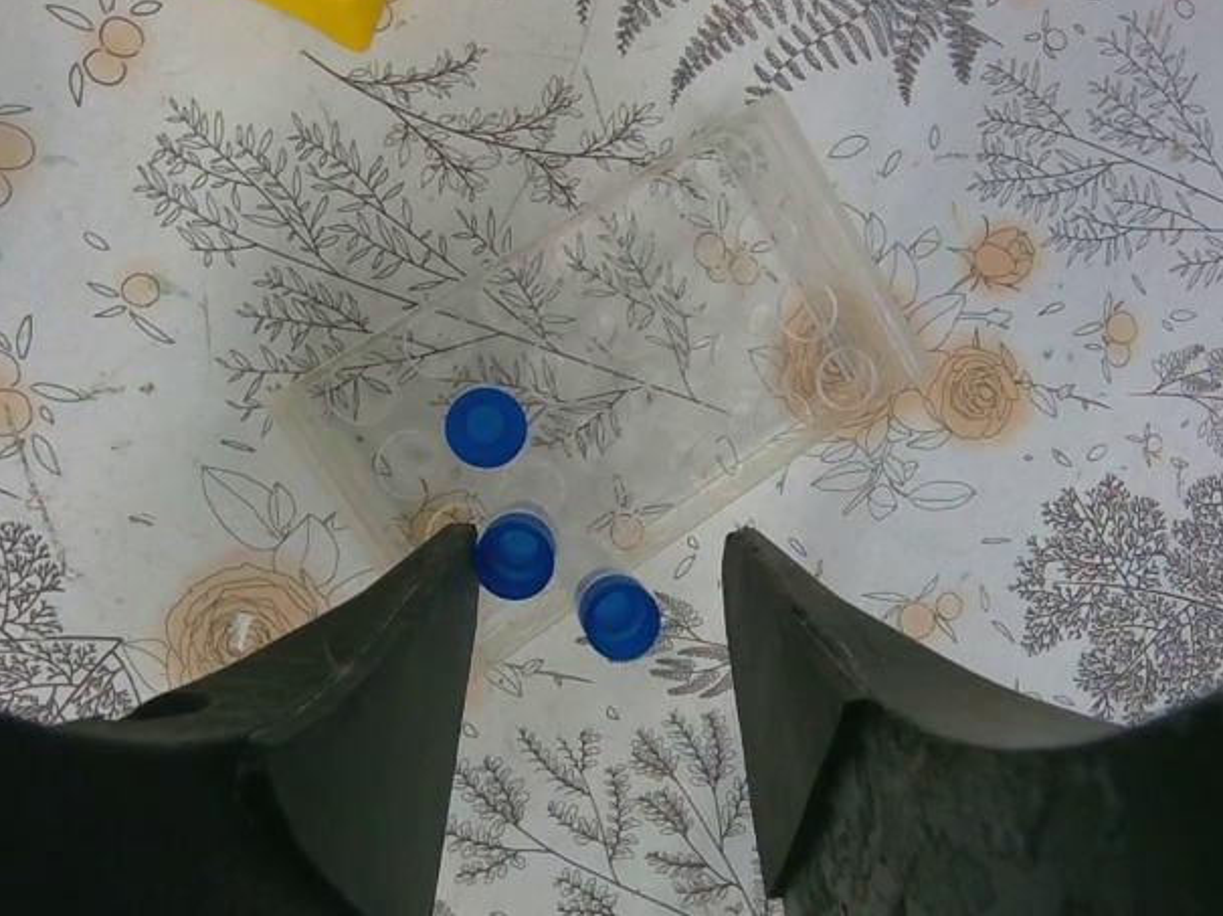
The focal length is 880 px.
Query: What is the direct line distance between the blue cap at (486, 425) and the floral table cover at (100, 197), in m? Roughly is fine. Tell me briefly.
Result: Around 0.13 m.
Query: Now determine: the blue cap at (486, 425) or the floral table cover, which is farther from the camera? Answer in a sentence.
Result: The more distant is the floral table cover.
